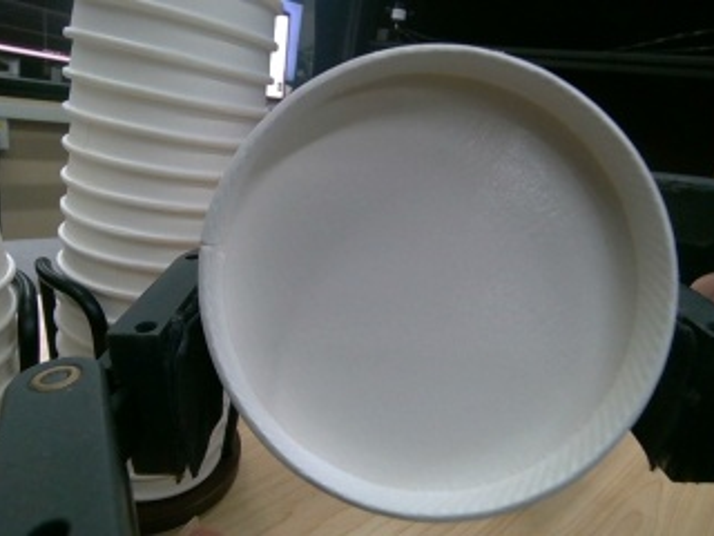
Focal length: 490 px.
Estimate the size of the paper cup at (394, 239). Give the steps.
Physical size ≈ 6.9 cm
Endpoints: (270, 115), (606, 451)
Size in pixels = √((606 - 270)² + (451 - 115)²) = 475 px
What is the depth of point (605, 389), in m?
0.075
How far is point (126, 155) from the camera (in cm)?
19.0
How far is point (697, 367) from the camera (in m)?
0.072
